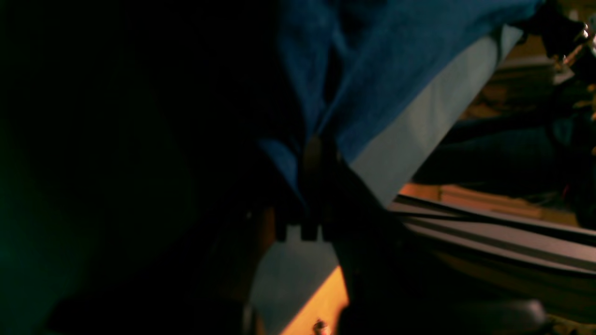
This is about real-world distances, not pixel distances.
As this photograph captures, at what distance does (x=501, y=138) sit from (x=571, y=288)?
735mm

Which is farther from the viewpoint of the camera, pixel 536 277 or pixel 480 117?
pixel 480 117

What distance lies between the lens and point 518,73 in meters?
0.777

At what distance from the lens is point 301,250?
13.6 cm

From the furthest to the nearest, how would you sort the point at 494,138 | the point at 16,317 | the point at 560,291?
the point at 494,138 → the point at 560,291 → the point at 16,317

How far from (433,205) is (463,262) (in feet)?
0.217

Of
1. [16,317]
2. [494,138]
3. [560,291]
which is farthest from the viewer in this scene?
[494,138]

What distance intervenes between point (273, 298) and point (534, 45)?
38.75 inches

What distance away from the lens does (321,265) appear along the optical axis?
0.149 m

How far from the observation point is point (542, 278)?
20.7 centimetres

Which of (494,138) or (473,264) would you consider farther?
(494,138)

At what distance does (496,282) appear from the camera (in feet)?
0.774

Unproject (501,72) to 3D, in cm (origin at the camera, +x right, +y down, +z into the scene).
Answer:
(63.5, -31.5, 80.2)

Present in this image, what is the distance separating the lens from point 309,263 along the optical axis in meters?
0.142

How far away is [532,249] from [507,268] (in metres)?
0.027

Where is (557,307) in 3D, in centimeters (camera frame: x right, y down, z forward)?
(21.5, 11.6, 20.9)

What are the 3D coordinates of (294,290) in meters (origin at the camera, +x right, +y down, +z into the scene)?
(-0.004, 0.065, 0.138)

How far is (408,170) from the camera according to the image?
21.4 cm

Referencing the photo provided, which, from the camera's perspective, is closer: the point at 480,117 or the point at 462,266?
the point at 462,266

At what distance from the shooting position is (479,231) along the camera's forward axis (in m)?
0.251

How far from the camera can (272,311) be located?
0.422ft

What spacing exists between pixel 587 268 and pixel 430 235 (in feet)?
0.381

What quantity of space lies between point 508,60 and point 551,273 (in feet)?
2.718
